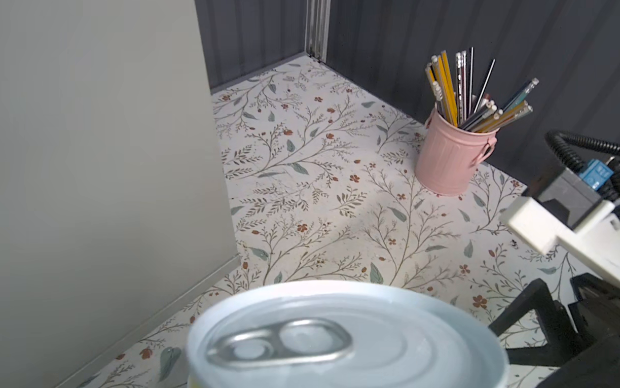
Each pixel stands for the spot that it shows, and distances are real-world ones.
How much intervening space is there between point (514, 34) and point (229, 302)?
62.2 centimetres

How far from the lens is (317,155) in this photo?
1.905 ft

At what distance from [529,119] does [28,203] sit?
2.179ft

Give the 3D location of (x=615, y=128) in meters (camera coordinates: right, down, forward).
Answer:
(0.462, -0.092, 0.490)

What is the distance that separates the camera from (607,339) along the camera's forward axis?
16.0 centimetres

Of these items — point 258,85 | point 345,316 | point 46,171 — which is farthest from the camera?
point 258,85

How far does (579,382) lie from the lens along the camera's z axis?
0.156 metres

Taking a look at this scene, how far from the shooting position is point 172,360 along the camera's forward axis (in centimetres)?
35.7

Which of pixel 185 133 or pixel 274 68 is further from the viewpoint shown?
pixel 274 68

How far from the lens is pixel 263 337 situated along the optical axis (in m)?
0.086

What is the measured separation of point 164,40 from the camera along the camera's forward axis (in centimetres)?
23.1

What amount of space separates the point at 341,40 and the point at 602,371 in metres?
0.773

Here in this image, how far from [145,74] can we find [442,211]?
1.404 feet

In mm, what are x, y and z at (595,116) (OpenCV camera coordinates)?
(440, -110, 503)

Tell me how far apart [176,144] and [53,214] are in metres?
0.090

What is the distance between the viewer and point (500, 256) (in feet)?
1.508

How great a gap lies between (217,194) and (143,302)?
125 millimetres

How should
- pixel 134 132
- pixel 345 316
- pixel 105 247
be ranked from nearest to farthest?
pixel 345 316 → pixel 134 132 → pixel 105 247

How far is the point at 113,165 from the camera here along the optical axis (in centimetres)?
24.8

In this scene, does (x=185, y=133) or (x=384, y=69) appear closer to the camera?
(x=185, y=133)

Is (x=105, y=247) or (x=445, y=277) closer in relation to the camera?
(x=105, y=247)

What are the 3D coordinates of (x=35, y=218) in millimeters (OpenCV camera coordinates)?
(-172, 16, 229)

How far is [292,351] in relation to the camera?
0.081 meters
